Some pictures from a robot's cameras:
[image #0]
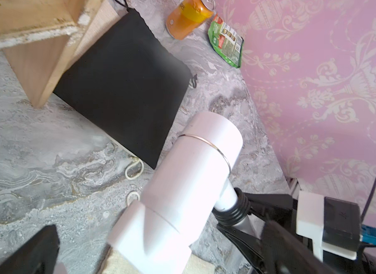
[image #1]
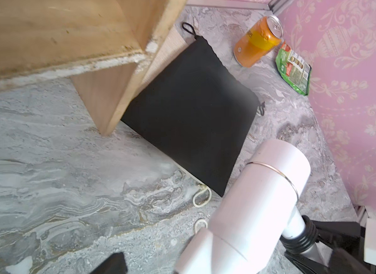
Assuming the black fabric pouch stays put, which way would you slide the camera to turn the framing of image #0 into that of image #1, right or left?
Left

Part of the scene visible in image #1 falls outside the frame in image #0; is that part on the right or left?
Left

